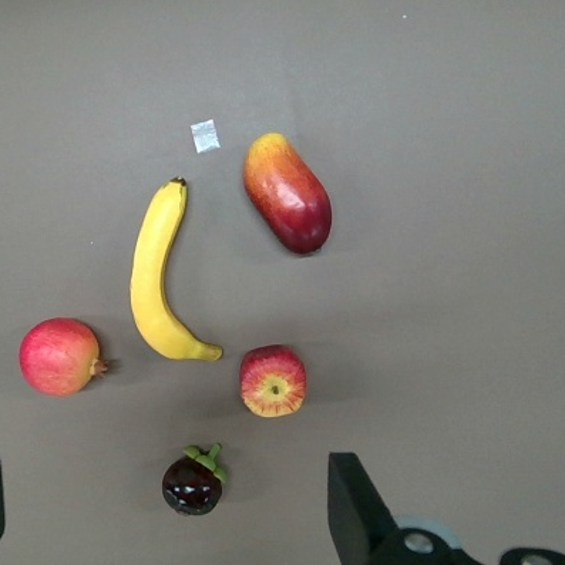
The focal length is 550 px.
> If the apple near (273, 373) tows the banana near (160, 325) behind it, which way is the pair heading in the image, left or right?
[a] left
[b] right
b
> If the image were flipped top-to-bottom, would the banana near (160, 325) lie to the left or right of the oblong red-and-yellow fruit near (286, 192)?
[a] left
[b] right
a
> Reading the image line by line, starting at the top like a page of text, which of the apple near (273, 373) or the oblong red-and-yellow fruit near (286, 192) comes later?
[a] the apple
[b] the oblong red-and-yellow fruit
a
